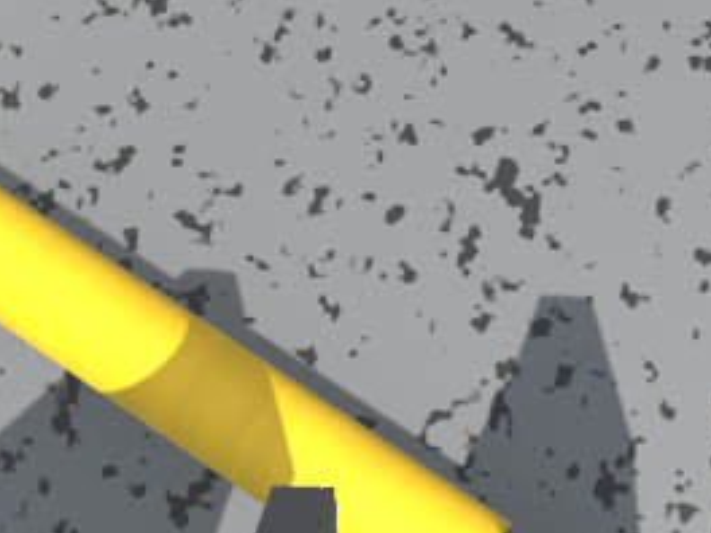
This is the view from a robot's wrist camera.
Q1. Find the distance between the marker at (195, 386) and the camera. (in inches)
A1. 6.1 in

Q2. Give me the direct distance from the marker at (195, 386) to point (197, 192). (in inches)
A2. 1.1 in

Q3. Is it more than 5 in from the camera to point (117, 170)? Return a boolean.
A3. true

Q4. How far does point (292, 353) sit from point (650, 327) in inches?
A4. 1.6 in

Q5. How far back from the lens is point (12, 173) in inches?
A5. 6.9 in

